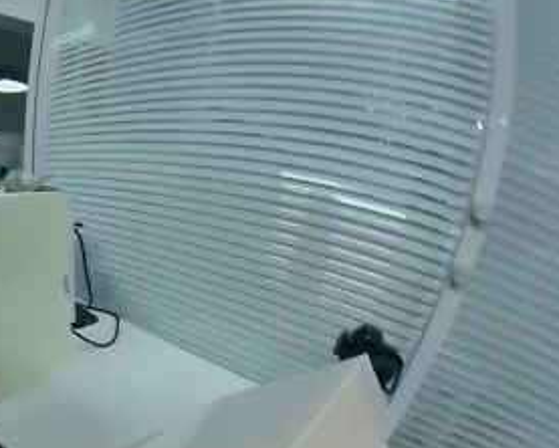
Estimate the distance between the camera and point x=378, y=342. Answer in mm.
Answer: 425 millimeters
how far away is point x=188, y=400 from point x=49, y=249
Answer in mm.
Answer: 365 millimeters
Please tell me the depth of point x=31, y=277 as seen from the camera. Answer in mm.
Answer: 377 millimeters
How much distance separates the camera from point x=172, y=178? Answer in mm.
Answer: 649 millimeters
Which is at less depth: point x=49, y=249 or point x=323, y=132?
Answer: point x=49, y=249
Does point x=103, y=124 sit beyond the 380 millimeters mark from the camera? Return a boolean.
Answer: true
Give an estimate of the distance between point x=31, y=277 and point x=172, y=178. Answer in mm.
Answer: 358 millimeters
